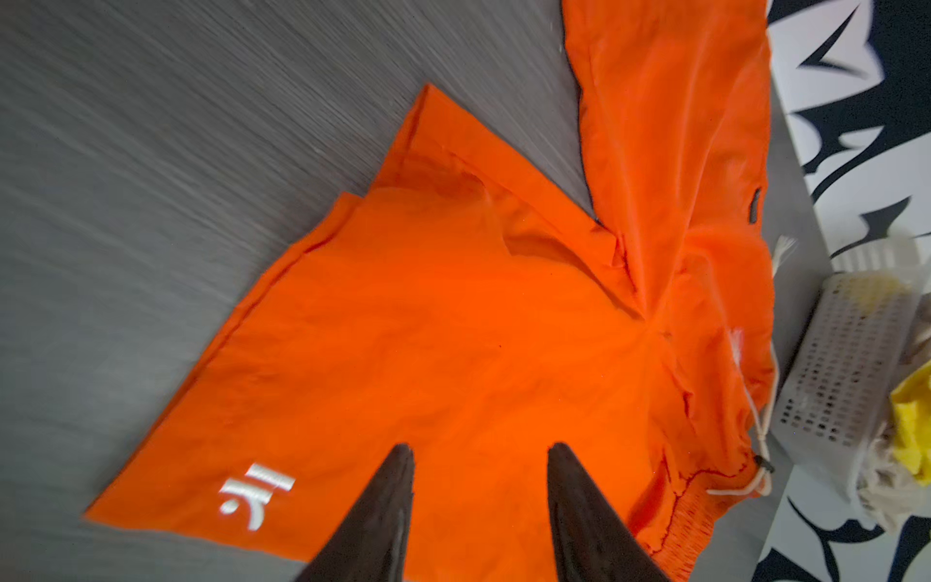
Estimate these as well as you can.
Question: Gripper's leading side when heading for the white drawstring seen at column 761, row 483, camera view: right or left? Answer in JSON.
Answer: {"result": "right"}

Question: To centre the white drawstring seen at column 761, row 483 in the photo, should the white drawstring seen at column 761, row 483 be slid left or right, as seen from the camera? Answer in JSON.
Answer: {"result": "left"}

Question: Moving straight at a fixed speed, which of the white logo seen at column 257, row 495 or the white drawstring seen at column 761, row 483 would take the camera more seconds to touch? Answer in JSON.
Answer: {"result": "the white drawstring"}

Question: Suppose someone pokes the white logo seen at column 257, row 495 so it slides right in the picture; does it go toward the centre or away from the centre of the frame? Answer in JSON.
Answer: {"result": "toward the centre"}

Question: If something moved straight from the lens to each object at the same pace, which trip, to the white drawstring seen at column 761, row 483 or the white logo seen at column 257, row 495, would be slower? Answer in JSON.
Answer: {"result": "the white drawstring"}

